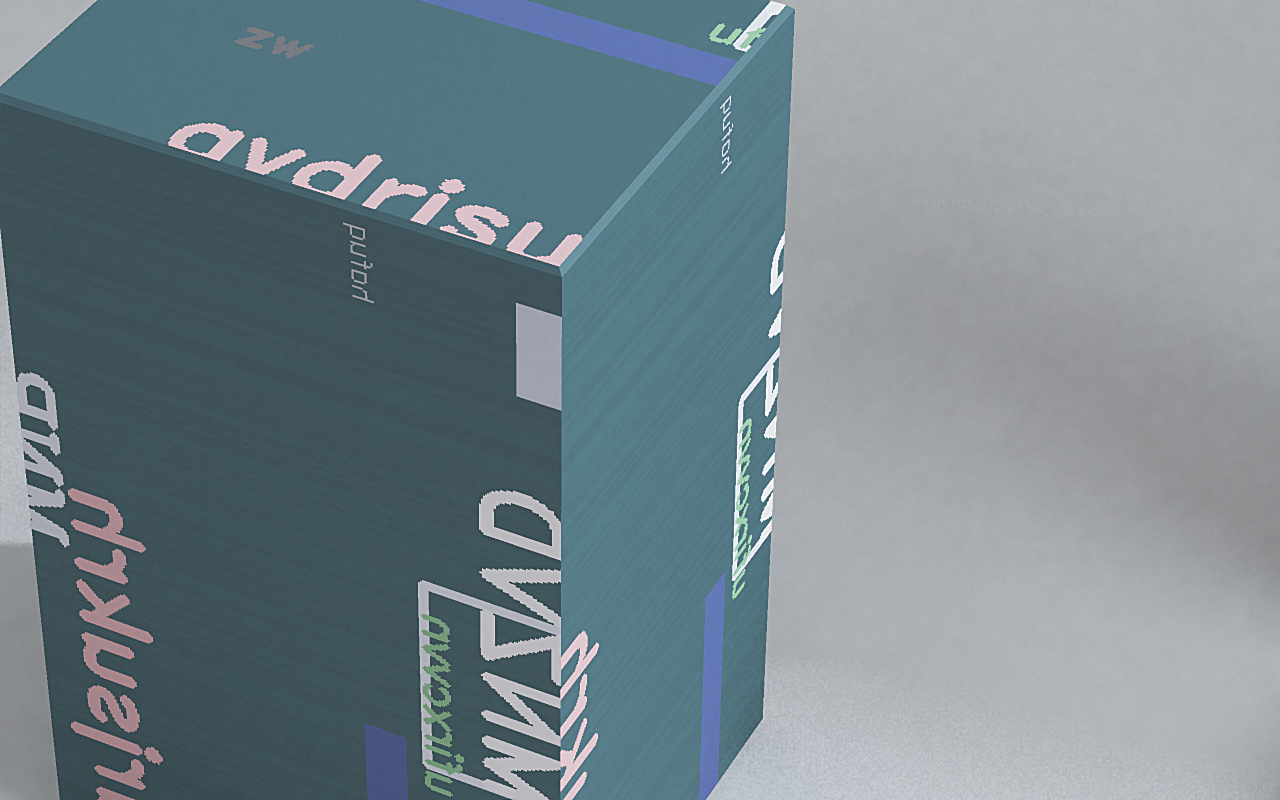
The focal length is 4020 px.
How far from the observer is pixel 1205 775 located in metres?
0.582

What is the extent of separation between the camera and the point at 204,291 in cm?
49.6

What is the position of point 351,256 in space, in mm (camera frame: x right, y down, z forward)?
(-34, -17, 481)

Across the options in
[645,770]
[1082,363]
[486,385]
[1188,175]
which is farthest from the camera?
[1188,175]

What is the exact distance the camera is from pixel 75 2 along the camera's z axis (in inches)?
29.08

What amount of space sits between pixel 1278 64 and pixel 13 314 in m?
0.294

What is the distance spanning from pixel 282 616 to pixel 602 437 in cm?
5.6

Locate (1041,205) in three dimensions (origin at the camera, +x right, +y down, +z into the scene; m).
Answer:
(0.069, -0.034, 0.693)

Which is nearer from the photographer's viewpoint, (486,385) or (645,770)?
(486,385)

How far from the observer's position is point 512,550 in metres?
0.497

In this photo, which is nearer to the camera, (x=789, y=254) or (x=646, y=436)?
(x=646, y=436)

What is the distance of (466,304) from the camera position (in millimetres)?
476

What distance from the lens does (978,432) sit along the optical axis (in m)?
0.643

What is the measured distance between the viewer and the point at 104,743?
556 millimetres

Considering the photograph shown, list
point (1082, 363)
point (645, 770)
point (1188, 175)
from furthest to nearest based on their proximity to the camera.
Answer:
point (1188, 175) → point (1082, 363) → point (645, 770)

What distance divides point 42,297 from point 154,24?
3.7 cm

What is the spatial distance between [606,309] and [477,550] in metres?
0.038

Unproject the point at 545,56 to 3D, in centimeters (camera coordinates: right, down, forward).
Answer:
(-1.2, -4.3, 50.2)

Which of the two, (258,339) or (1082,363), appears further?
(1082,363)

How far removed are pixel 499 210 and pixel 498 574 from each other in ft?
0.166

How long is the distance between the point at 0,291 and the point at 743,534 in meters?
0.170

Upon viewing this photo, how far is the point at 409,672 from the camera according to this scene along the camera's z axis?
51.8 centimetres

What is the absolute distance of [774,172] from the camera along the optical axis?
0.523 meters
